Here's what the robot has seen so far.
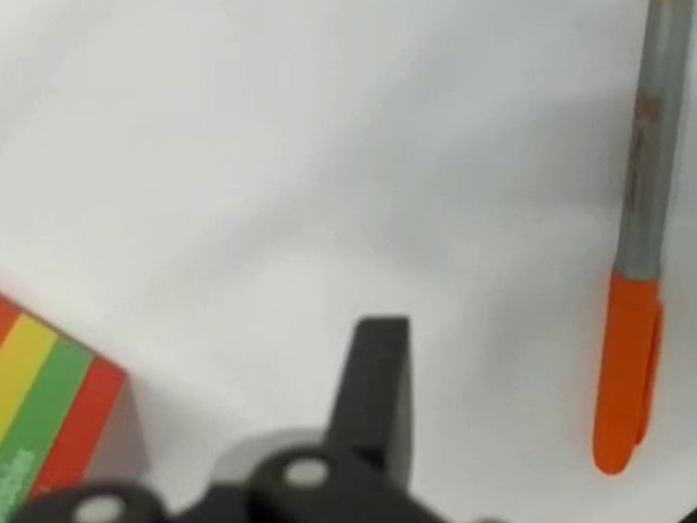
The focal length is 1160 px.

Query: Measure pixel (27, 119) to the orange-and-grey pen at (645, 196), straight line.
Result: 14.9 centimetres
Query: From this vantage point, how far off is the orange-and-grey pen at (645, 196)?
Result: 28.0 centimetres
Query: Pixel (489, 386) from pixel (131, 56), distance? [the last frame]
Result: 12.6 centimetres
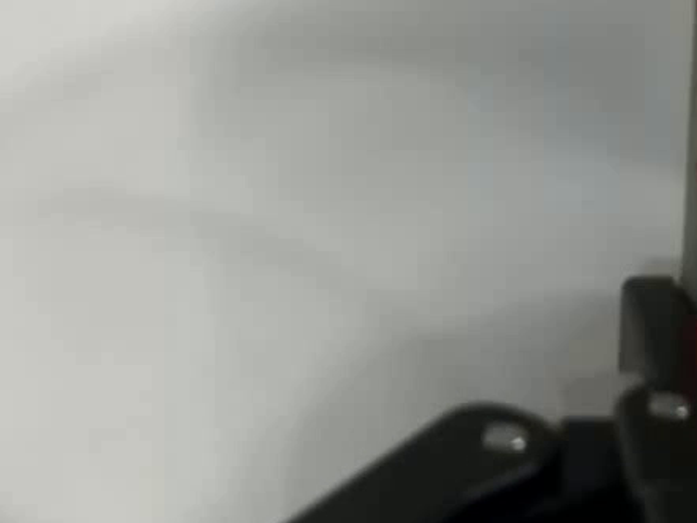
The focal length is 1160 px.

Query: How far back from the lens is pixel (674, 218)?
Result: 17.4 centimetres
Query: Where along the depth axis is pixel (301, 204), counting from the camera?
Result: 17.5 centimetres
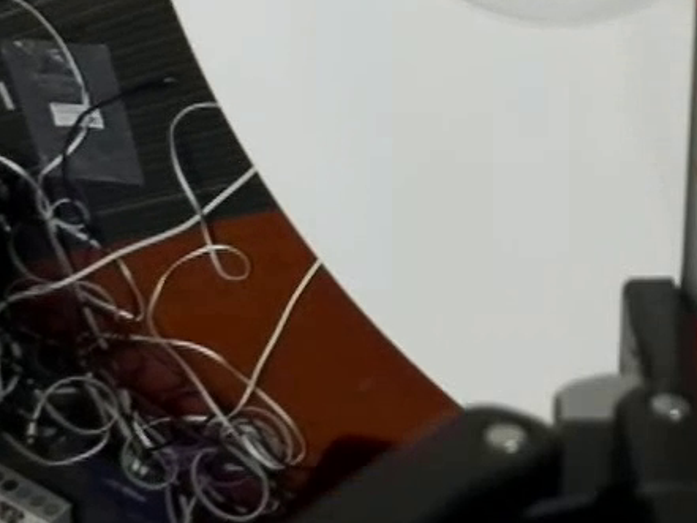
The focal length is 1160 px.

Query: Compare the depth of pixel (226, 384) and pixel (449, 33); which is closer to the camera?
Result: pixel (449, 33)
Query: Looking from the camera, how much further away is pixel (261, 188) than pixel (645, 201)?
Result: 115.6 centimetres
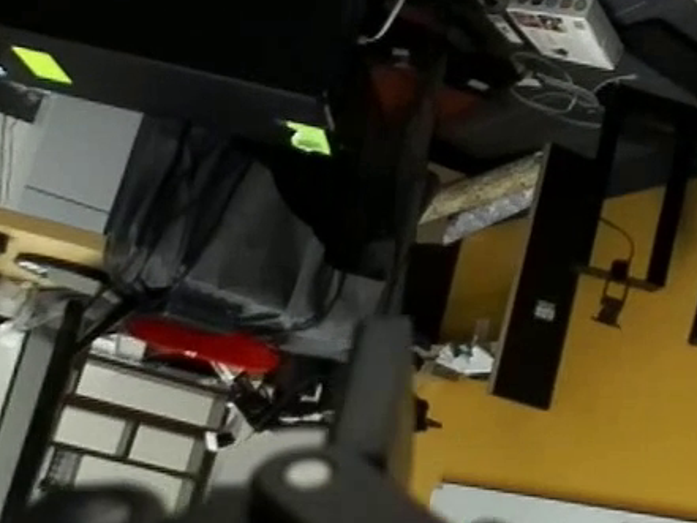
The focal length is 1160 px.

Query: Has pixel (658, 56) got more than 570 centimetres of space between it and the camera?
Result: no
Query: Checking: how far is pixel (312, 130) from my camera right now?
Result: 183.9 centimetres
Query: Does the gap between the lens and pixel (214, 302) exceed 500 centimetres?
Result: no
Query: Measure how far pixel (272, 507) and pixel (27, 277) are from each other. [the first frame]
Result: 20.5 centimetres
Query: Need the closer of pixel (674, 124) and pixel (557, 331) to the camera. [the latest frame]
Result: pixel (674, 124)
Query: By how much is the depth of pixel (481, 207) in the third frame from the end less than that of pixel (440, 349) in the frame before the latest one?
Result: 30.0 centimetres
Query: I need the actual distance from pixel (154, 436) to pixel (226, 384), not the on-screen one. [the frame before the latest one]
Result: 25.2 centimetres
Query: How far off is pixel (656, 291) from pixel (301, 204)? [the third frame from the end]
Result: 5.4 centimetres
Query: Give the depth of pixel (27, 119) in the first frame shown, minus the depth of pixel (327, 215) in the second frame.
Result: 10.9 centimetres
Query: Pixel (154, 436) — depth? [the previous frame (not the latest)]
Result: 201.9 centimetres
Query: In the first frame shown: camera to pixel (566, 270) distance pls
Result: 29.6 centimetres
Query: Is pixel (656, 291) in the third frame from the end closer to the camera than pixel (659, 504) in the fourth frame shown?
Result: yes
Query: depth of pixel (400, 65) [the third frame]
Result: 39.8 centimetres
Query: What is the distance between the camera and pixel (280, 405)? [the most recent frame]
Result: 275.8 centimetres
